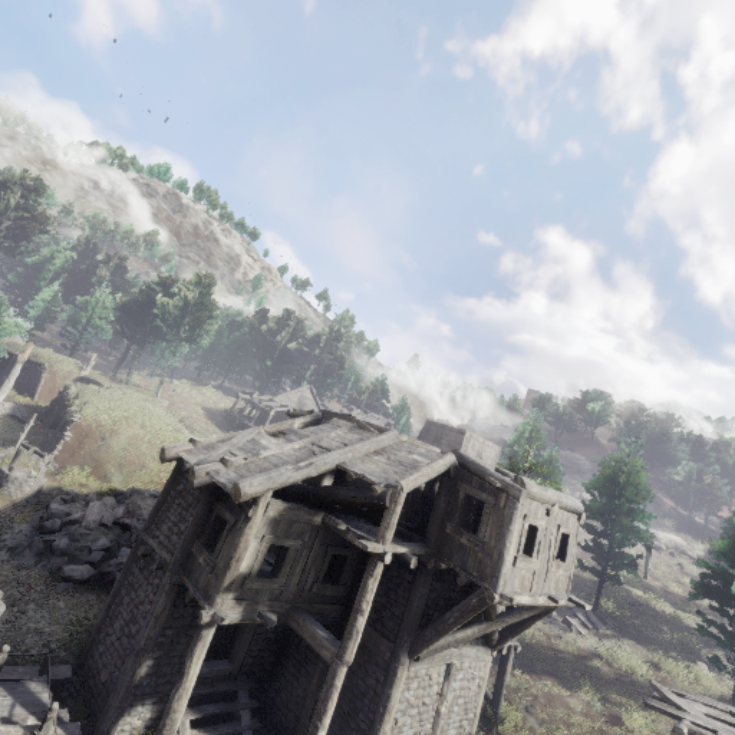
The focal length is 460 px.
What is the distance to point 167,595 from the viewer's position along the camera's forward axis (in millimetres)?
13556

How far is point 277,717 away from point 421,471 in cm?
964

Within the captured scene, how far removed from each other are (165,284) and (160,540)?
40738mm

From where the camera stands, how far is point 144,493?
2466cm

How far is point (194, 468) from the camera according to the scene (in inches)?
539

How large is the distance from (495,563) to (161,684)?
33.4ft

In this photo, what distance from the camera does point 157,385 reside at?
2081 inches

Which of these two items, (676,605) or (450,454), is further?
(676,605)

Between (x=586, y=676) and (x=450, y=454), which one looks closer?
(x=450, y=454)

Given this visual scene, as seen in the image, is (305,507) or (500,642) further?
(500,642)

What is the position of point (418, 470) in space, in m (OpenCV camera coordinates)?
(1.48, 2.94, 13.38)

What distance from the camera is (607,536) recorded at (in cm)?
3108

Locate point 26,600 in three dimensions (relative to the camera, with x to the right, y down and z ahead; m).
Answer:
(-11.89, 8.12, 16.67)

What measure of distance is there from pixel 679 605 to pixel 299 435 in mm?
39733

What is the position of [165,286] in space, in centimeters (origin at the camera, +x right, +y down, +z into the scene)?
(-2187, -886, 4979)

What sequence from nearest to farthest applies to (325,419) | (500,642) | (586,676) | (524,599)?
(524,599) < (500,642) < (325,419) < (586,676)

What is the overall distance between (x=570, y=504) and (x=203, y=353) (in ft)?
211

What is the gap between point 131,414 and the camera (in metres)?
29.0

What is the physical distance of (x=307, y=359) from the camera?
69.0 meters

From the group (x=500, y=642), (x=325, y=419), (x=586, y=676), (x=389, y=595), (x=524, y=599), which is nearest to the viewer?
(x=524, y=599)

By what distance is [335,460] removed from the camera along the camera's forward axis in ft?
46.3

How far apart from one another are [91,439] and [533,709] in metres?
25.4

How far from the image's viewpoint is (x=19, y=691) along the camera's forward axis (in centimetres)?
1271
